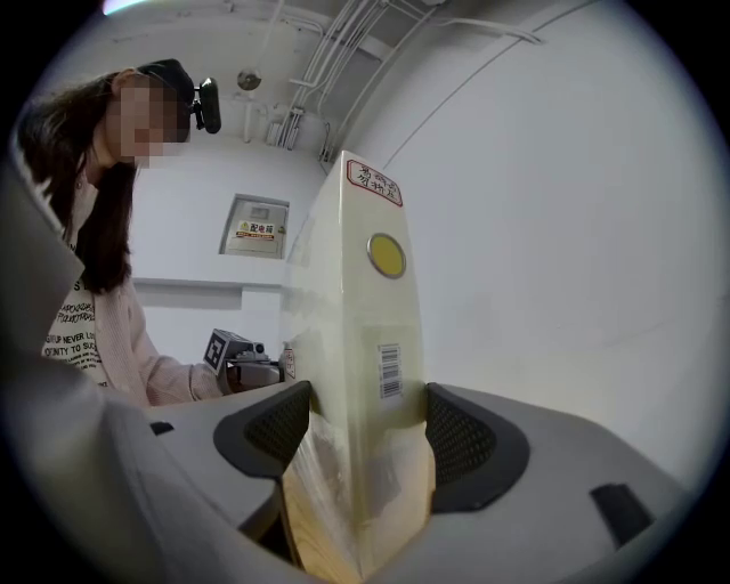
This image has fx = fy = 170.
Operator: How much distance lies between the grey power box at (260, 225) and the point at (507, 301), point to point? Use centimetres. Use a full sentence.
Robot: The segment joining the grey power box at (260, 225) and the point at (507, 301) has a length of 152.4 cm.
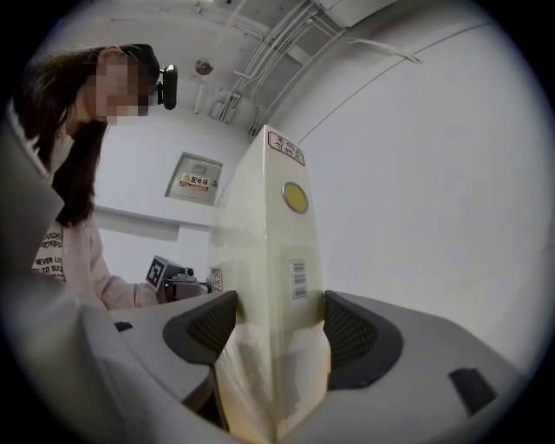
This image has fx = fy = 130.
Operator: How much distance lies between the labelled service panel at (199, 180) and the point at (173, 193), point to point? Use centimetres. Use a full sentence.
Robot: The segment joining the labelled service panel at (199, 180) and the point at (173, 193) has a length of 28.2 cm.
